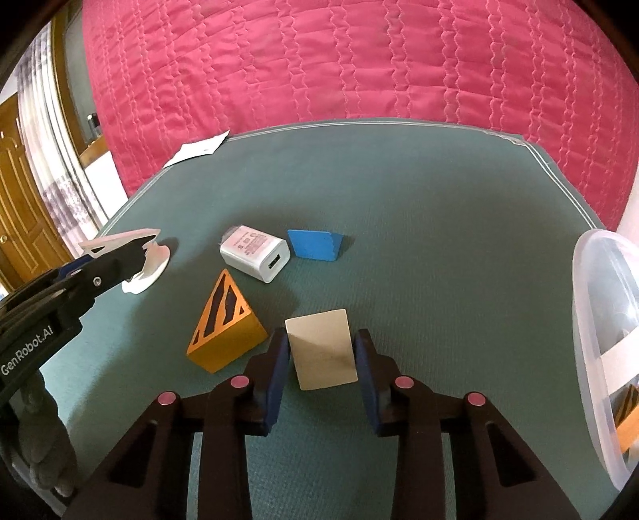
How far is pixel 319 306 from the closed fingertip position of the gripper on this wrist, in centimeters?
2.4

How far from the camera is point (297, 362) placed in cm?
11.3

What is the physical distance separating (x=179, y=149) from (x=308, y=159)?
46.6 cm

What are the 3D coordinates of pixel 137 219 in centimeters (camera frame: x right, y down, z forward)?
(-27.1, -7.6, 28.8)

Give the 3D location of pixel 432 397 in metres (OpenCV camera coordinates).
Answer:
(0.036, 0.040, 0.065)

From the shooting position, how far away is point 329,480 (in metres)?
0.082

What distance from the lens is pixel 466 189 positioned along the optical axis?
0.689ft

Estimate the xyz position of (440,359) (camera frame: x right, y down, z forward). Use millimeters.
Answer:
(64, 47, 114)

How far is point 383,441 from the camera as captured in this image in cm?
9.2

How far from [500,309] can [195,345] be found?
0.585 ft

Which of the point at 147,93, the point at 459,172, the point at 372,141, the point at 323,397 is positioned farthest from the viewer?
the point at 147,93

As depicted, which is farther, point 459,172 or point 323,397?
point 459,172

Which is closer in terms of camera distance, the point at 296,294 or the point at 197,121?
the point at 296,294

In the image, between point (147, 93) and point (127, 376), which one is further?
point (147, 93)

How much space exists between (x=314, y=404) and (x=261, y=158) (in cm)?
32.9

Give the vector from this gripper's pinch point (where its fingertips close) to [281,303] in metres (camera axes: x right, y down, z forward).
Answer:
(-0.025, -0.016, 0.025)

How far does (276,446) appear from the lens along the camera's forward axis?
0.096 metres

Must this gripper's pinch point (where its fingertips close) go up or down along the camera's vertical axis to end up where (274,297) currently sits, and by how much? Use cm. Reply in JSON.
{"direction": "up", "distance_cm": 1.9}

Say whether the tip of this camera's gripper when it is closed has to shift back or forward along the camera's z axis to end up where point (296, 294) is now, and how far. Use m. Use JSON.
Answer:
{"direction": "forward", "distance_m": 0.028}

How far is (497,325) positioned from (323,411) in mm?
111

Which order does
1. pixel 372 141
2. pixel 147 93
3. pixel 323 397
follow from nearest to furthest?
pixel 323 397 < pixel 372 141 < pixel 147 93

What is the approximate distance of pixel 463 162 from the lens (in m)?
0.248

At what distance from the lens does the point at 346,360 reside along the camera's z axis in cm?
11.3

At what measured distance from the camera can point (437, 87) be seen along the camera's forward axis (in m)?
0.323

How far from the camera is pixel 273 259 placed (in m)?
0.162

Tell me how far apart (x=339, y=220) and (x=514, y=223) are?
0.165 metres

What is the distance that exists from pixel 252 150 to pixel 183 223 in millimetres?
193
